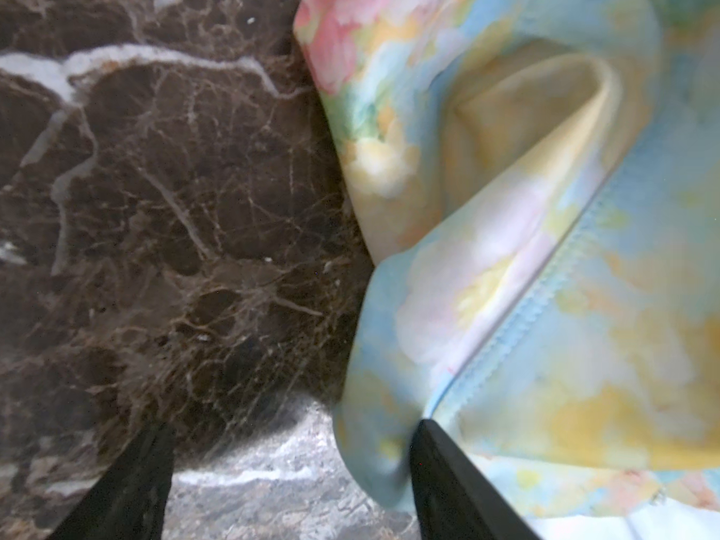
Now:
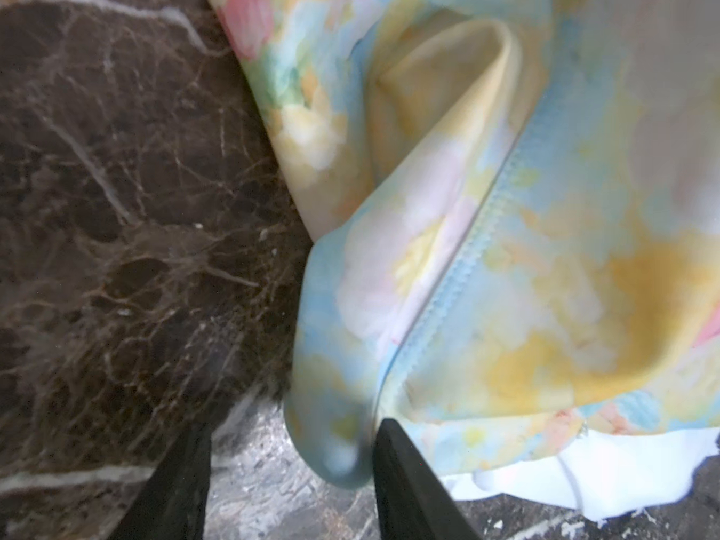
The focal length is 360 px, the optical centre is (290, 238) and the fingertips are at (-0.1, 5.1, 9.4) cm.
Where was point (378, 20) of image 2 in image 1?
[462, 52]
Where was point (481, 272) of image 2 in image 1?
[552, 313]
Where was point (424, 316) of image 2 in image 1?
[485, 350]
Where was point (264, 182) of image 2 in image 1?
[329, 216]
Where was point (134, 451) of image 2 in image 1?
[209, 459]
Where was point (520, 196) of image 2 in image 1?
[606, 238]
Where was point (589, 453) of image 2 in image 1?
[666, 523]
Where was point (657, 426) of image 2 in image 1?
out of view
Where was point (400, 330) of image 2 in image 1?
[457, 360]
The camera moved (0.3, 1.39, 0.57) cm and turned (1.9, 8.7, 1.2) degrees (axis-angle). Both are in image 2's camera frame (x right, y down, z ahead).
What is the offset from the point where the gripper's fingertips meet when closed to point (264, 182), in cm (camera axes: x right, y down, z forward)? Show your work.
Match in image 1: (329, 216)
Lens distortion: small
With the camera's turn undone = (329, 216) rotated by (-1.9, -8.7, -1.2) degrees = (274, 228)
Shift in y = 228 - 182 = 46 px
Pixels from centre = 228 - 238 = -10 px
Depth = (focal length * move down - pixels from centre * move ahead) / shift = (360 * 1.39 - (-10) * 0.57) / 46 = (500.4 - (-5.7)) / 46 = 506.1 / 46 = 11.0 cm
Right of the camera = (x - centre x) * depth / focal length = (264 - 290) * 11.0 / 360 = -0.8 cm
Down from the camera = (y - centre y) * depth / focal length = (182 - 238) * 11.0 / 360 = -1.7 cm
Offset = (right, down, depth) - fingertips = (-0.8, -1.7, 11.0) - (-0.1, 5.1, 9.4) = (-0.7, -6.8, 1.6) cm
Is that point where the fingertips would close? no
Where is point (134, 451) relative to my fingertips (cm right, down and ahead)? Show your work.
Match in image 1: (209, 459)
Lens distortion: small
With the camera's turn undone = (209, 459) rotated by (-1.9, -8.7, -1.2) degrees = (152, 489)
Shift in y = 489 - 451 = 38 px
Pixels from centre = 489 - 238 = 251 px
Depth = (focal length * move down - pixels from centre * move ahead) / shift = (360 * 1.39 - 251 * 0.57) / 38 = (500.4 - 143.07) / 38 = 357.33 / 38 = 9.4 cm
Right of the camera: about -4.1 cm
Down from the camera: about 5.2 cm
Offset = (right, down, depth) - fingertips = (-4.1, 5.2, 9.4) - (-0.1, 5.1, 9.4) = (-4.0, 0.1, 0.0) cm
Is that point where the fingertips would close? maybe
